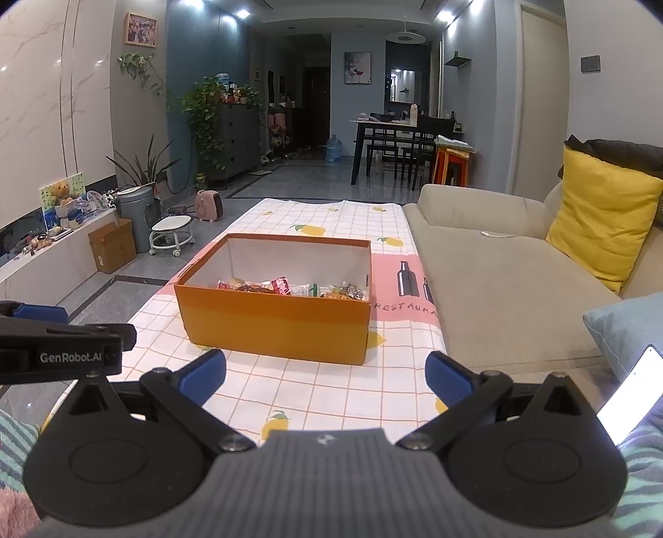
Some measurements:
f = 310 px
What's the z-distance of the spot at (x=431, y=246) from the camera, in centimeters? ~87.0 centimeters.
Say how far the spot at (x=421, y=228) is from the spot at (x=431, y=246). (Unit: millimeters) ~165 millimeters.
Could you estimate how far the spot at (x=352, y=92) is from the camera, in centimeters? ~454.2 centimeters.
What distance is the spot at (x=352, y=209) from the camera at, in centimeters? ~113.6 centimeters.
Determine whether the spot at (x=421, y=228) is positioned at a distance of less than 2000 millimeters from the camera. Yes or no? Yes.
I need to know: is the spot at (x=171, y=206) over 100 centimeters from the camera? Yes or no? Yes.
